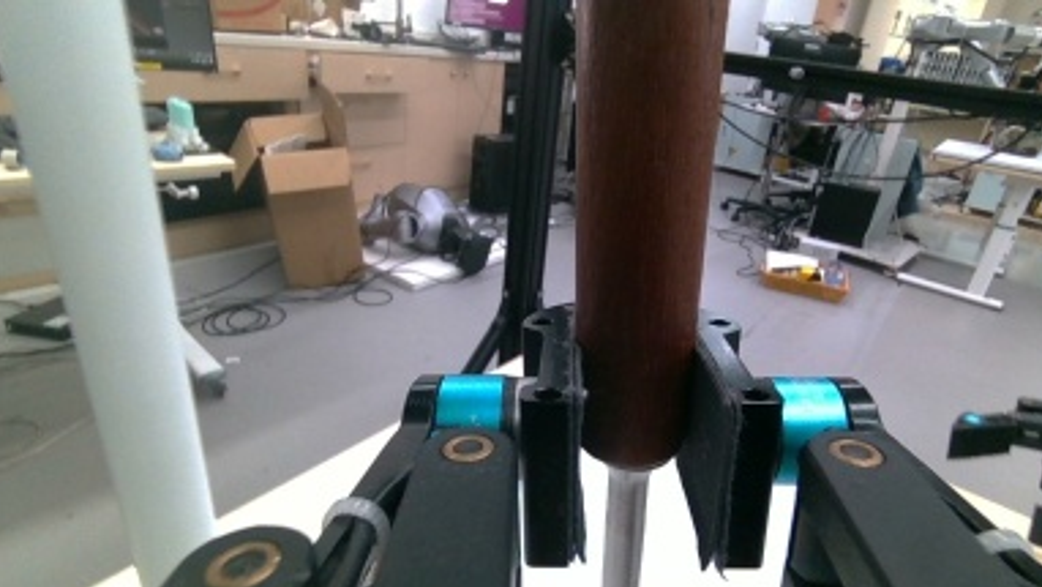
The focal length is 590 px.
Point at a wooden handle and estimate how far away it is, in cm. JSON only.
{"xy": [650, 42], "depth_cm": 7.5}
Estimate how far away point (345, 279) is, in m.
2.332
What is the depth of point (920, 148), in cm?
343.3
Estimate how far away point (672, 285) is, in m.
0.087
